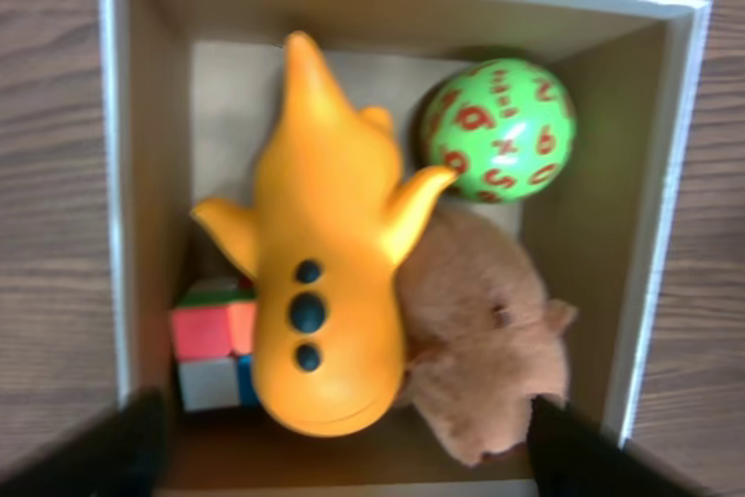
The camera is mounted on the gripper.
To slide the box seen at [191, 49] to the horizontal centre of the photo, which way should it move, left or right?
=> Right.
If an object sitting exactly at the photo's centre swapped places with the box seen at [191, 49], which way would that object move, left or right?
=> Left.
